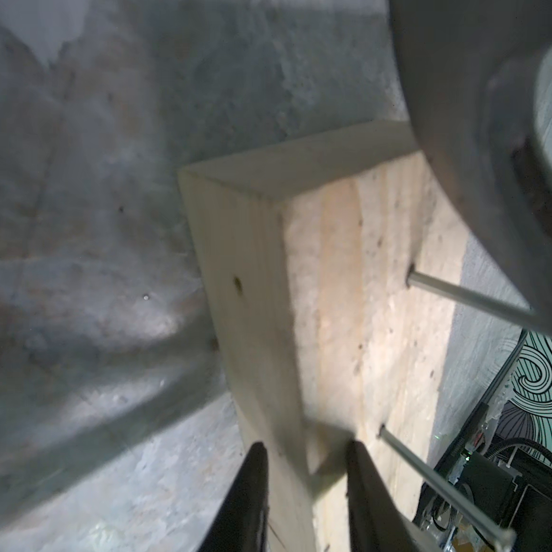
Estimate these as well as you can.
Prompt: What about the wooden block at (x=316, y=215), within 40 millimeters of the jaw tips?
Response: no

